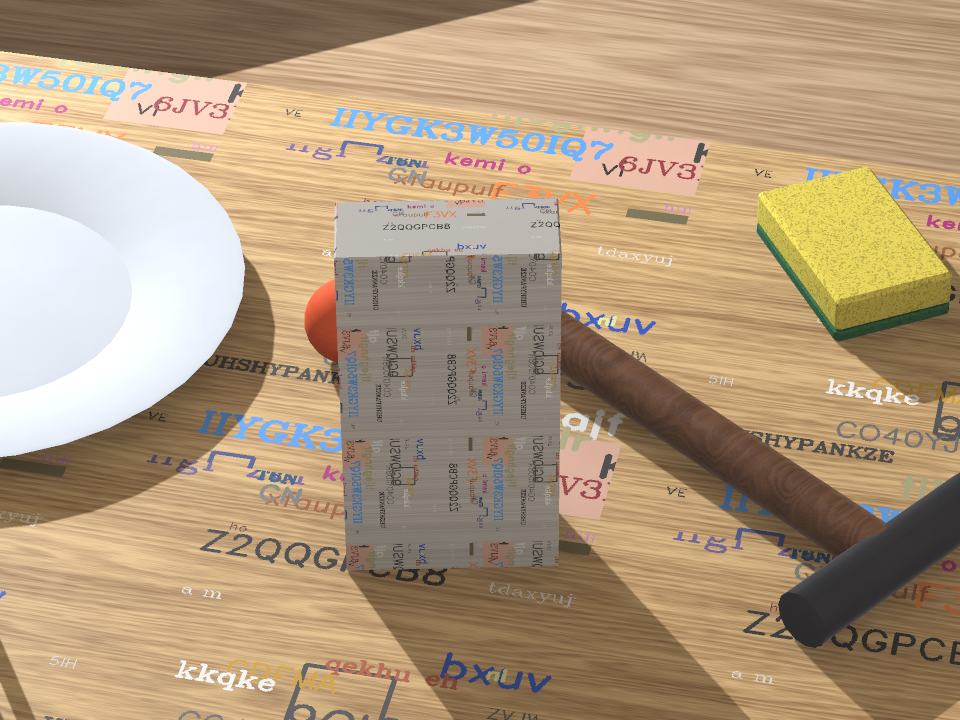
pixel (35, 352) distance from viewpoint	1.7 m
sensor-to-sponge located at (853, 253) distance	1.7 m
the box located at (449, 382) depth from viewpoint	1.5 m
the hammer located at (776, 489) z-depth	1.6 m
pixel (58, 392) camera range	1.6 m
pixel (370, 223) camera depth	1.5 m
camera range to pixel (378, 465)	1.5 m
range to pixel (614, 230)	1.7 m
